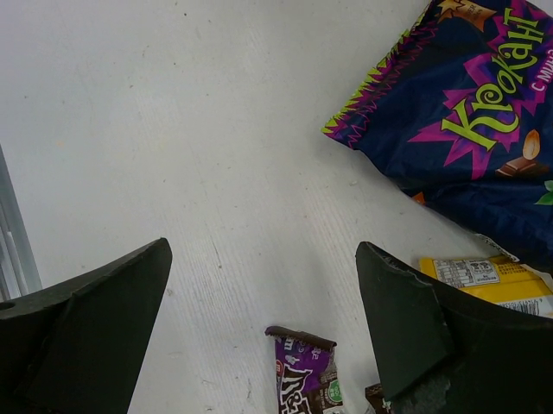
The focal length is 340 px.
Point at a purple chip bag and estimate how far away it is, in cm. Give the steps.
Location: (308, 387)
Edge pixels: (277, 374), (334, 366)
Size in pixels = sqrt((334 - 277)^2 + (374 - 366)^2) = 58 px
Actual size: about 4.4 cm
Distance from the camera = focal length * actual size / size in pixels = 340 * 4.4 / 58 = 25.8 cm
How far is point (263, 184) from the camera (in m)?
0.291
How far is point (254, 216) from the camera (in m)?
0.289
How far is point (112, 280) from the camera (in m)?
0.098
